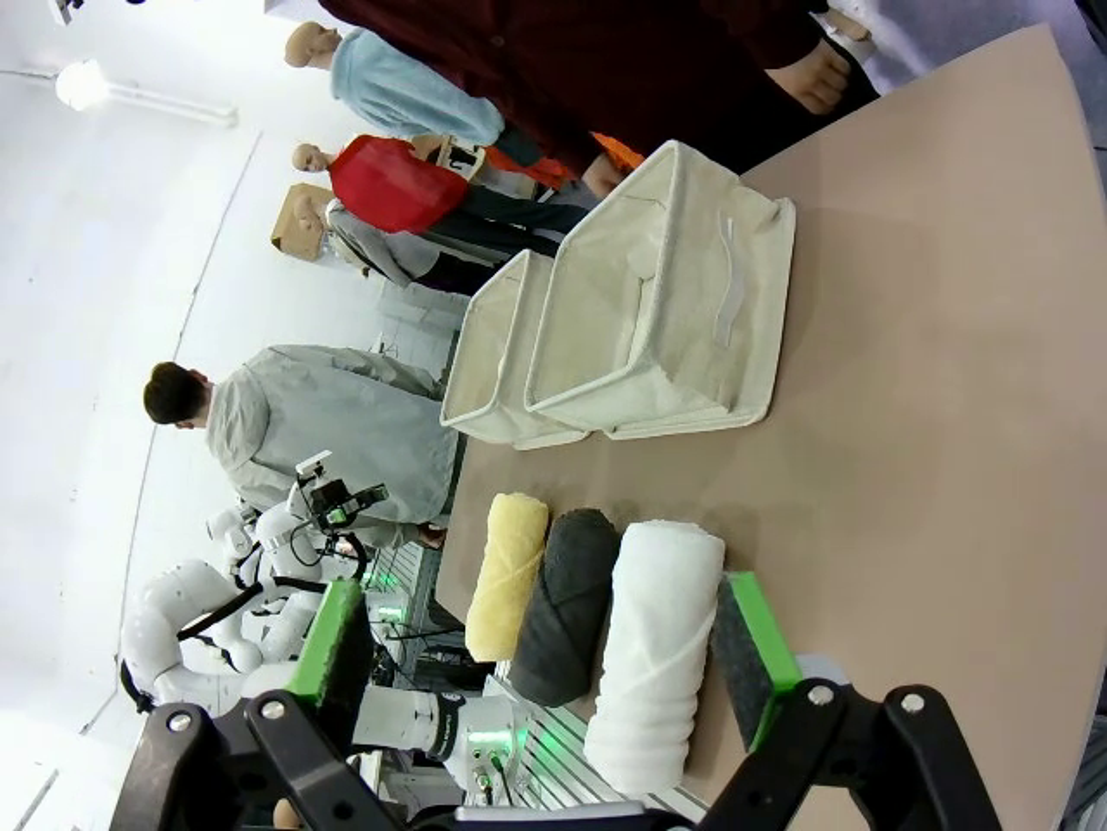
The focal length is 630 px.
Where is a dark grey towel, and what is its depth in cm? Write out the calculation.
Pixel: (559, 636)
Opposite edges: (543, 705), (592, 510)
Apparent span = √((592 - 543)² + (705 - 510)²) = 201 px
Real span ≈ 21.2 cm
Depth = focal length · real span / apparent span = 630 · 21.2 / 201 = 66.4 cm
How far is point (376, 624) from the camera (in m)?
2.074
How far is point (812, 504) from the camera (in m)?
0.433
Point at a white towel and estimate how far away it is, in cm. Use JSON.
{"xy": [666, 575], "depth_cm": 46.6}
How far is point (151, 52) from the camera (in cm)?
332.8
